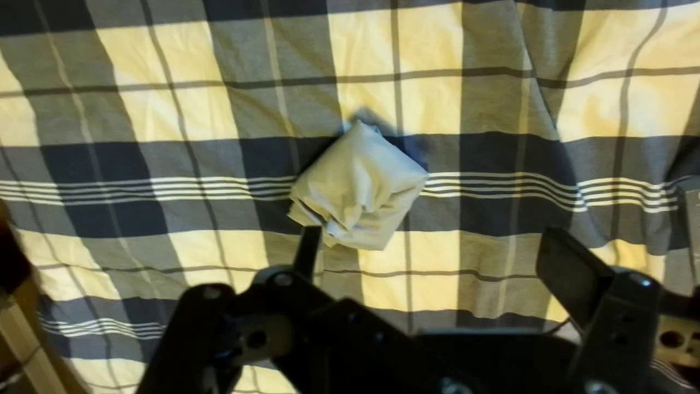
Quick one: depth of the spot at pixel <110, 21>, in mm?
Roughly 521mm from the viewpoint.
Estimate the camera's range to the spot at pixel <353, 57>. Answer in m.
I'd say 0.497m.
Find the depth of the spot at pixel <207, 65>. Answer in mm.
Roughly 528mm from the viewpoint.
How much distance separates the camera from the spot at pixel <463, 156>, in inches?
Roughly 21.2in.
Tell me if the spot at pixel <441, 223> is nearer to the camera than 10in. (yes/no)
No
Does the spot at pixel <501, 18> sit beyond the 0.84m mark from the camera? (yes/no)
No
